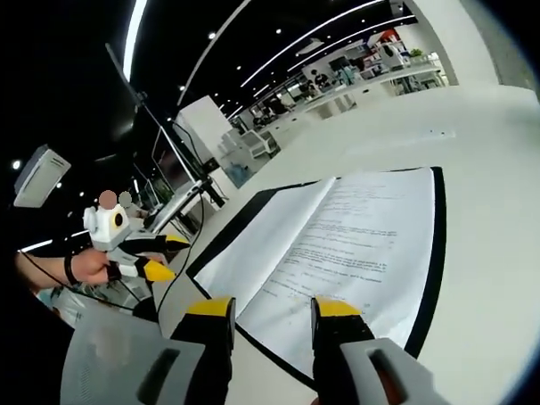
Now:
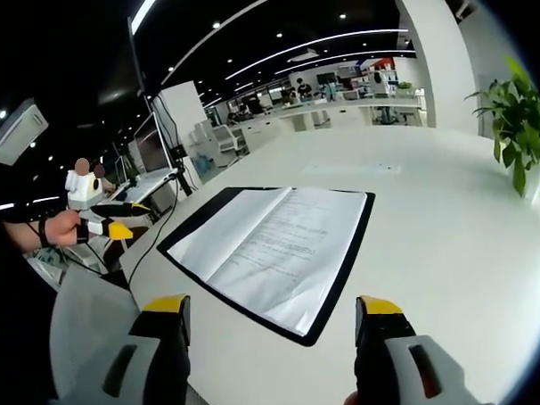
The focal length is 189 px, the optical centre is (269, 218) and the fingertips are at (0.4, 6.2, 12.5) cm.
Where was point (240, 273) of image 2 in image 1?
[279, 309]
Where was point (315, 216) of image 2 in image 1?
[373, 211]
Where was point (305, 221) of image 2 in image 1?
[361, 220]
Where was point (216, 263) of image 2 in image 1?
[249, 292]
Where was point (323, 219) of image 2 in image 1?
[387, 214]
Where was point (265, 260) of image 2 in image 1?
[313, 289]
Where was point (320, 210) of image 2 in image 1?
[379, 202]
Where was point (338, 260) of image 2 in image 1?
[421, 277]
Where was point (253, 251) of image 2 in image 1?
[295, 274]
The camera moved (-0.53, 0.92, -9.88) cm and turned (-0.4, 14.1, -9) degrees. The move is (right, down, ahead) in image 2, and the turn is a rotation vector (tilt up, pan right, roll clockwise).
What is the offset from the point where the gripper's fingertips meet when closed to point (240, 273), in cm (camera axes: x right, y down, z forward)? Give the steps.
Same point in image 1: (279, 309)
Lens distortion: too large to triangulate
Estimated depth ≈ 28.2 cm
Right of the camera ≈ -4.5 cm
Down from the camera ≈ 8.6 cm
From the fingertips = (right, down, depth) − fingertips = (-4.5, 8.6, 28.2) − (0.4, 6.2, 12.5) = (-4.9, 2.4, 15.7) cm
If I closed now, would that point be between the fingertips? no
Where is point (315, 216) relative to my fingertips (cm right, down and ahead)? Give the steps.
Same point in image 1: (373, 211)
Lens distortion: too large to triangulate
Estimated depth ≈ 34.3 cm
Right of the camera ≈ 8.5 cm
Down from the camera ≈ -0.4 cm
From the fingertips = (right, down, depth) − fingertips = (8.5, -0.4, 34.3) − (0.4, 6.2, 12.5) = (8.1, -6.6, 21.8) cm
If I closed now, would that point be between the fingertips? no
